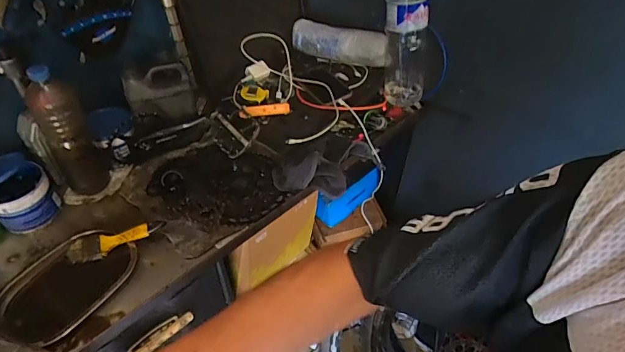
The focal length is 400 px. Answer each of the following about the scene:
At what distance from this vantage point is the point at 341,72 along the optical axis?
3.231ft

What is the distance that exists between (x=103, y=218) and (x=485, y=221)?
0.74 metres

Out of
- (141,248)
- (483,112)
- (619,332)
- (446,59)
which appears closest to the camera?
(619,332)

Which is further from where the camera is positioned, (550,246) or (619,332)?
(550,246)

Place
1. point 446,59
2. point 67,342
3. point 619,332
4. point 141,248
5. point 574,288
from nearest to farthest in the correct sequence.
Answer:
1. point 619,332
2. point 574,288
3. point 67,342
4. point 141,248
5. point 446,59

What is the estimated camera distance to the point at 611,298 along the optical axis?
21.4cm

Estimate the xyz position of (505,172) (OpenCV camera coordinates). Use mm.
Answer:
(556, -12, 1160)

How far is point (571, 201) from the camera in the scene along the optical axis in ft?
0.79

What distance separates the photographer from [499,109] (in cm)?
97.8

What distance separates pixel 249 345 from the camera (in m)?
0.38

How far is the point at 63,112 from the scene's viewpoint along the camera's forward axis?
0.68 meters

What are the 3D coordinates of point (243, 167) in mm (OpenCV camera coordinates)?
(-145, -19, 833)

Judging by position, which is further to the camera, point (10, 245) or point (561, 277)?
point (10, 245)

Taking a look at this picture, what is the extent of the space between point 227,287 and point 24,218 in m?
0.39

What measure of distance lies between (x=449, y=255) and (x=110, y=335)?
0.54m

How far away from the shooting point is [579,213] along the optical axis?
0.768 feet

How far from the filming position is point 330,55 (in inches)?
39.60

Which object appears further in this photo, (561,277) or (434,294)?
(434,294)

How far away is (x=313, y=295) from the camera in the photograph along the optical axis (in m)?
0.39

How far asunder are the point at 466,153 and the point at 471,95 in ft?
0.77

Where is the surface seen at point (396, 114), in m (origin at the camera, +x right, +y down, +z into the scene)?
(0.199, -0.146, 0.950)

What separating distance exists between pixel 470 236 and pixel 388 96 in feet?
2.34

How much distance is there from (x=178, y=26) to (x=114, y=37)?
0.12m
